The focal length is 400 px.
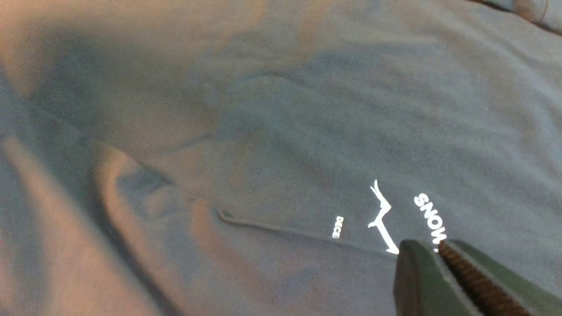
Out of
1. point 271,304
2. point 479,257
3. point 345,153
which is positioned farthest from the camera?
point 345,153

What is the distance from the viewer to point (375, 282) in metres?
0.250

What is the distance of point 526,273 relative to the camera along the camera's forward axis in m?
0.256

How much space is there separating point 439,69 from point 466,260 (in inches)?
9.76

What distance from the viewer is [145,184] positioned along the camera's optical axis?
0.265 m

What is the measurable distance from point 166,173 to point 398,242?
0.525ft

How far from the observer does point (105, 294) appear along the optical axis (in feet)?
0.784

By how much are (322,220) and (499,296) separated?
17.9 cm

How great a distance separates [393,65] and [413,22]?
0.156 feet

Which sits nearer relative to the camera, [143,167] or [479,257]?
[479,257]

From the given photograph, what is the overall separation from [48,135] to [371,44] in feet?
0.808

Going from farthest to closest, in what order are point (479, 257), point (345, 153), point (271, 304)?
1. point (345, 153)
2. point (271, 304)
3. point (479, 257)

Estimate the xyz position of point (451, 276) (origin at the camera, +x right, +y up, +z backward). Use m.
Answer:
(0.040, -0.027, -0.098)

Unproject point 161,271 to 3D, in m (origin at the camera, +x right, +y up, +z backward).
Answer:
(-0.078, -0.065, -0.245)

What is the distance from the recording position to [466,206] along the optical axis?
0.271 meters

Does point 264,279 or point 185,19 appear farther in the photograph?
point 185,19

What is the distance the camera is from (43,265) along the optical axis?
243 millimetres

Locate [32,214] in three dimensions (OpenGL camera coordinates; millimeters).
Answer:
(-163, -31, -254)

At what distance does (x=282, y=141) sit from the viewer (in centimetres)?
28.2

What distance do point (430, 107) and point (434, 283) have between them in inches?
9.08

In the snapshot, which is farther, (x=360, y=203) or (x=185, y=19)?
(x=185, y=19)

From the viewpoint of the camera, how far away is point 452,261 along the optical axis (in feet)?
0.325

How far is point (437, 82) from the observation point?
30.7 centimetres
